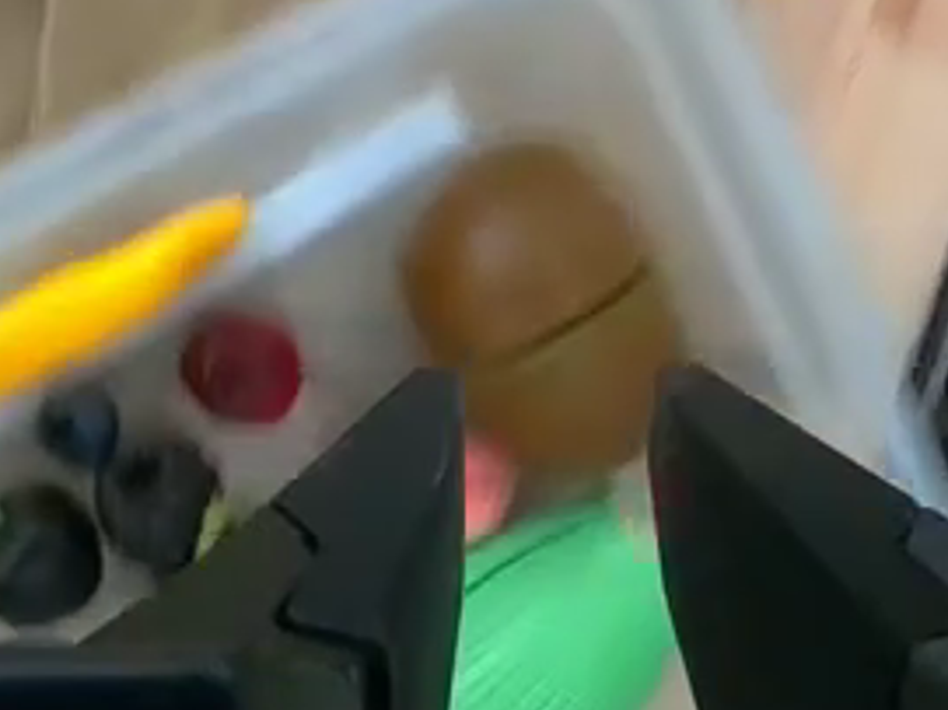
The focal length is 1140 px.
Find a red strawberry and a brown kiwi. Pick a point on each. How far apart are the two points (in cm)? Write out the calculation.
Red strawberry: at (243, 365), depth: about 22.4 cm
Brown kiwi: at (529, 271), depth: about 20.6 cm
Offset in the image plane: about 5.9 cm
Depth offset = 22.4 - 20.6 = 1.8 cm
Total distance = sqrt(offset in the image plane^2 + depth offset^2) = sqrt(5.9^2 + 1.8^2) = 6.2 cm
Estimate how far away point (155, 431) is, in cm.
22.0
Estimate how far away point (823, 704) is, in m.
0.068
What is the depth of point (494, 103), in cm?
23.1
